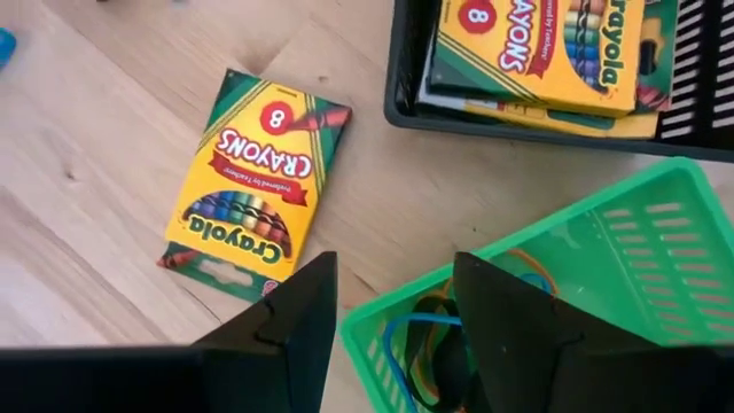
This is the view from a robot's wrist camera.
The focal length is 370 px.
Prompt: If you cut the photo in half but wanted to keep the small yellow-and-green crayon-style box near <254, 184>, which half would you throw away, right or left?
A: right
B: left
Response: A

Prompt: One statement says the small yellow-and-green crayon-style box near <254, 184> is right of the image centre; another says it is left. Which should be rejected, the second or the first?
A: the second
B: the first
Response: B

